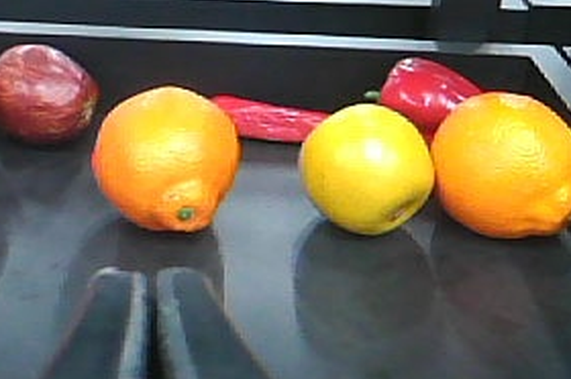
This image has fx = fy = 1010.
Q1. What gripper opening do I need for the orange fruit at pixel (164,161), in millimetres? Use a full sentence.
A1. Side to side, the width of the orange fruit at pixel (164,161) is about 88 millimeters.

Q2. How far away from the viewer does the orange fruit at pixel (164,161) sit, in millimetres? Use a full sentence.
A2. Measured from the camera, the orange fruit at pixel (164,161) is 606 millimeters away.

